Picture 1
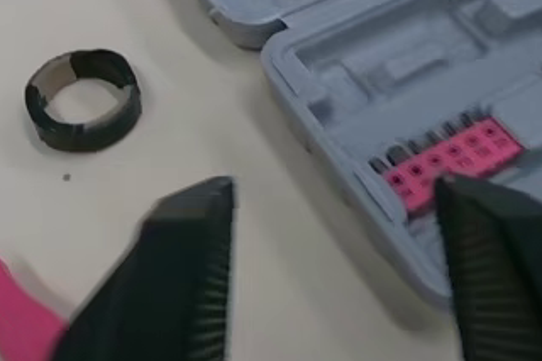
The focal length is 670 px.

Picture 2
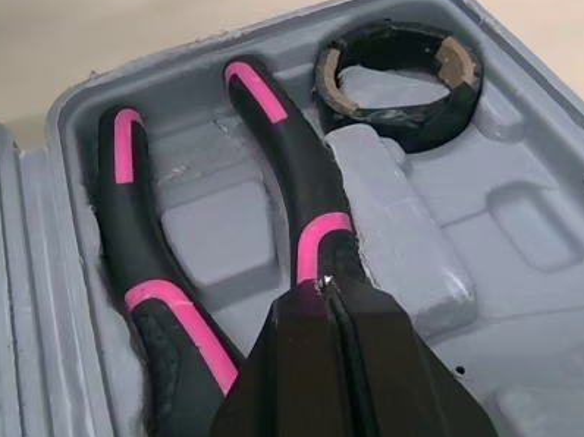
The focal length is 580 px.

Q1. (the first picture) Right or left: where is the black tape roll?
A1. left

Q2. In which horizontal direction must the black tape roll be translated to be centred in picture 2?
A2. left

